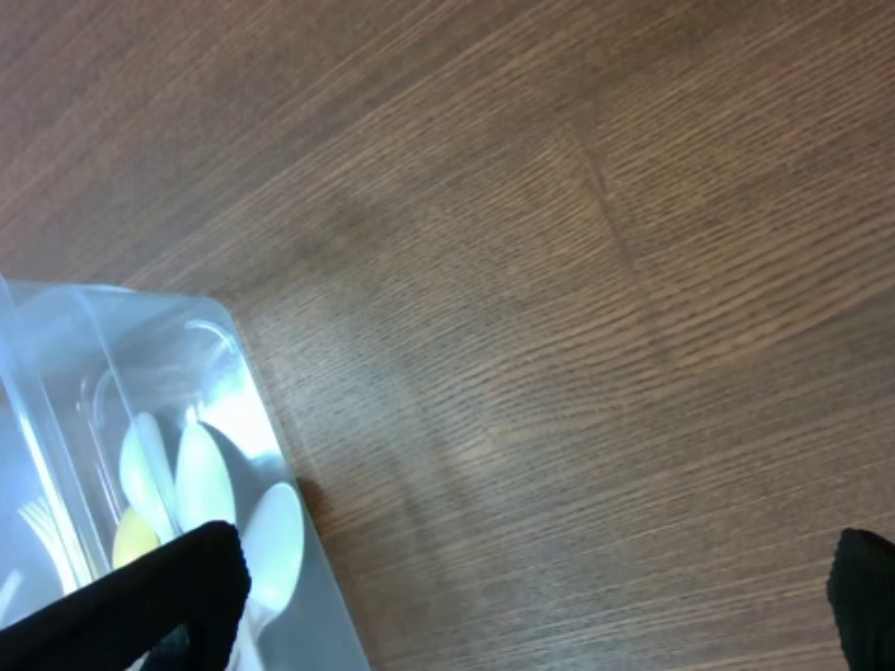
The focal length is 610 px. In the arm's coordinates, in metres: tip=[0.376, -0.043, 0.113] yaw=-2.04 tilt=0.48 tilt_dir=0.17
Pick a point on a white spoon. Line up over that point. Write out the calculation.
White spoon: pixel (204, 483)
Going straight down, the gripper lands at: (642, 417)
Gap right in the picture ≈ -0.197 m
Gap up in the picture ≈ -0.044 m
Picture right, in the arm's axes = (cos(yaw), sin(yaw)) = (cos(-2.04), sin(-2.04)) = (-0.452, -0.892)
Picture up, in the arm's axes = (-sin(yaw), cos(yaw)) = (0.892, -0.452)
Move = gap right · picture right + gap up · picture up = -0.197 · (-0.452, -0.892) + (-0.044) · (0.892, -0.452) = (0.050, 0.196) m
Target = tip + move = (0.376, -0.043) + (0.050, 0.196) = (0.426, 0.153) m
Distance to move = √(0.050² + 0.196²) = 0.202 m
Lined up to begin with (within 0.02 m)? 0.202 ≥ 0.02, so no
